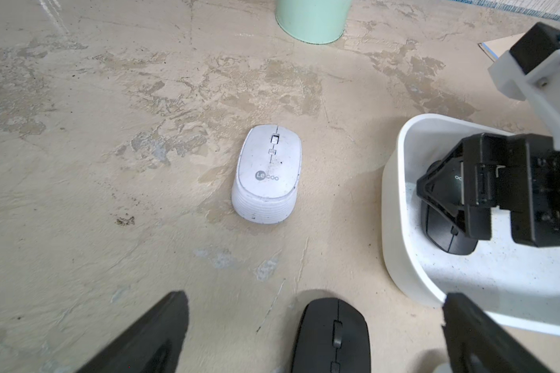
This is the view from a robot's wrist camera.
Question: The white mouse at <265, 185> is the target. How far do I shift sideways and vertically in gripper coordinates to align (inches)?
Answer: left 1.8 in and down 1.4 in

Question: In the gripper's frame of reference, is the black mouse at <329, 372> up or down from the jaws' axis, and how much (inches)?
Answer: down 4.3 in

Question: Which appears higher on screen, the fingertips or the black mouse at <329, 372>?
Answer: the fingertips

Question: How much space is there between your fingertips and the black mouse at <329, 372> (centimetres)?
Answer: around 11.4 cm

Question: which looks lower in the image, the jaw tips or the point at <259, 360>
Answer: the point at <259, 360>

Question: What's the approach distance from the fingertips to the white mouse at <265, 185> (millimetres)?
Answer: around 127 mm

